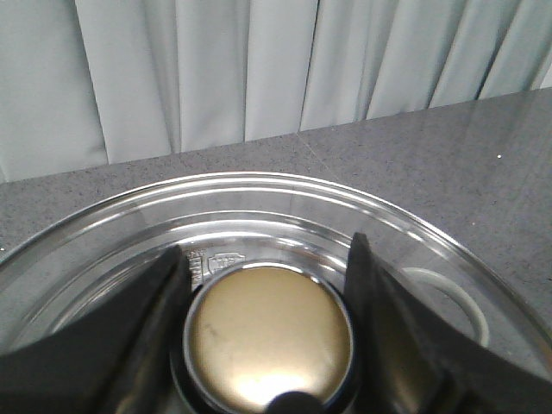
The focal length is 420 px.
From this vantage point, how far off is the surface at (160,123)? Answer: 545 millimeters
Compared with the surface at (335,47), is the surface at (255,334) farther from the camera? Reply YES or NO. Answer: NO
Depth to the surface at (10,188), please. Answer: 497 millimeters
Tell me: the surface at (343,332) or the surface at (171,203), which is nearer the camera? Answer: the surface at (343,332)
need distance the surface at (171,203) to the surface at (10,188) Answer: 404 millimeters
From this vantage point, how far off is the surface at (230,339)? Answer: 96 millimeters
